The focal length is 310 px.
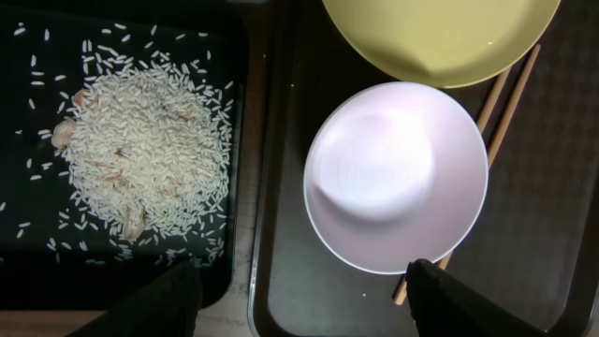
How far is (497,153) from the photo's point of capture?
0.245 meters

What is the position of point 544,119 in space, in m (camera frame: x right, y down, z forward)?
(0.199, -0.041, 0.247)

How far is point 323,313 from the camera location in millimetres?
242

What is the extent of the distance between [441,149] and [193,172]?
0.585 feet

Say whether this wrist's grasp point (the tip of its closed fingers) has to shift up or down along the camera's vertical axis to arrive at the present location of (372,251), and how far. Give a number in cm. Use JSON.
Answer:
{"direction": "down", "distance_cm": 2.5}

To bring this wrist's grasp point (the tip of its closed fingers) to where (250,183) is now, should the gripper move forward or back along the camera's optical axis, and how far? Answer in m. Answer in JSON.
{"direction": "forward", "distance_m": 0.126}

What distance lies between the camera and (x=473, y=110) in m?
0.238

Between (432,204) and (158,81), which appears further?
(432,204)

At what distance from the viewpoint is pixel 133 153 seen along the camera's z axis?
20.2 centimetres

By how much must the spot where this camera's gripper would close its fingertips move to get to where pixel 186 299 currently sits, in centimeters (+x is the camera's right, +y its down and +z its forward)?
(-3.2, 0.4, -0.8)

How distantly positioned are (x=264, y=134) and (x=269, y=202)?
50 millimetres

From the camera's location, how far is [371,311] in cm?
24.8

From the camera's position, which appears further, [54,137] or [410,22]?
[410,22]

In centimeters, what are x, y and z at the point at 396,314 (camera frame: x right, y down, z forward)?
(7.9, 12.1, 25.2)

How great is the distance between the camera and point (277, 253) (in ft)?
0.756

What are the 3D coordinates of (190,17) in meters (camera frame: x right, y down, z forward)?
(-0.073, -0.100, 0.199)

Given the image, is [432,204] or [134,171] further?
[432,204]

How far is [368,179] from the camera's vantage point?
231 millimetres

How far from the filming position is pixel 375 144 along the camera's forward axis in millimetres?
227

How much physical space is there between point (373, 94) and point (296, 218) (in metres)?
0.105

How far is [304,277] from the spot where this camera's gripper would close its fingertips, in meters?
0.150

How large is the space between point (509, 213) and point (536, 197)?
2.8 centimetres

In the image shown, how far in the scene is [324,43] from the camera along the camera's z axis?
0.215m

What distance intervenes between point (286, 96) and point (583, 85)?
0.245 metres

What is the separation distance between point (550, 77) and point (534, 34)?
0.164 ft
